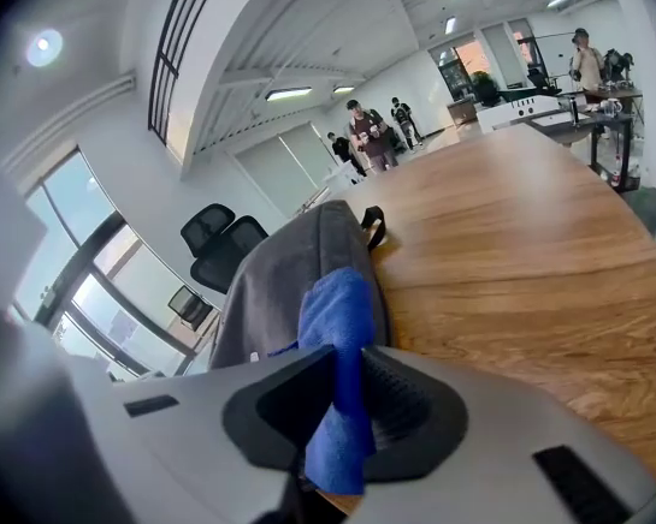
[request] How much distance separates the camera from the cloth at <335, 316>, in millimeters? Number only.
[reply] 122
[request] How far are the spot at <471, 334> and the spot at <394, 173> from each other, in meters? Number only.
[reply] 0.726
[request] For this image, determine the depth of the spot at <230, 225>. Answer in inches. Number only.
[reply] 42.1
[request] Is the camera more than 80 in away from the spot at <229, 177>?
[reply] yes
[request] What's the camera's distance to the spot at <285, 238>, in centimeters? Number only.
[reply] 29.6
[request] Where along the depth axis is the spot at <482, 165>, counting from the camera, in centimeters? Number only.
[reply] 35.0
